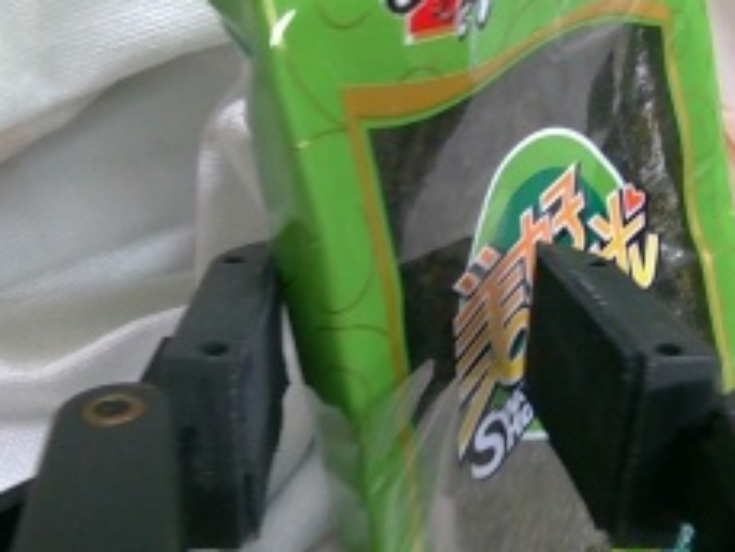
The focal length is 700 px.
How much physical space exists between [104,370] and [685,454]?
0.286ft

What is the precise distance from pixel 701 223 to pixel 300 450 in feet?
0.268

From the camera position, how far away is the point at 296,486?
111 mm

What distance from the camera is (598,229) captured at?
0.106 metres

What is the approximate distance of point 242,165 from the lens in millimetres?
132

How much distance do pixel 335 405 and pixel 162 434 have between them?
0.072 feet

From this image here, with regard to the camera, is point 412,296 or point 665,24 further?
point 665,24

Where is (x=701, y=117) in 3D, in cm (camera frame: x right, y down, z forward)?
(5.8, -2.7, 12.1)

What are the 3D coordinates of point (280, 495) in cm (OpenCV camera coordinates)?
(-1.4, 3.5, 11.0)

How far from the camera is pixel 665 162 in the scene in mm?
117

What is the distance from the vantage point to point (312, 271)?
0.246 ft

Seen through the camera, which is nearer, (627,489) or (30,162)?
(627,489)

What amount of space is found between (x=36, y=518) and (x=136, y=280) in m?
0.081

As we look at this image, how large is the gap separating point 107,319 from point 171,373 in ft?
0.186

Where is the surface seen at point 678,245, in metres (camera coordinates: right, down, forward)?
(0.054, -0.005, 0.122)

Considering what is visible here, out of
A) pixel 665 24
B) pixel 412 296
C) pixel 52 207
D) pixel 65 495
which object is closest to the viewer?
pixel 65 495

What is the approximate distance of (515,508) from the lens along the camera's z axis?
0.317 feet

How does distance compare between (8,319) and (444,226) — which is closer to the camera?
(444,226)

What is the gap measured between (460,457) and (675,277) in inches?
2.27

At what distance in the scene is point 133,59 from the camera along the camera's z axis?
112 mm

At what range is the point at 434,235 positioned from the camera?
0.084m

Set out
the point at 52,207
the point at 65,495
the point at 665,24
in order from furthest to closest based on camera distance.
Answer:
1. the point at 52,207
2. the point at 665,24
3. the point at 65,495

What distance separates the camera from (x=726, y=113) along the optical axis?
0.196 meters
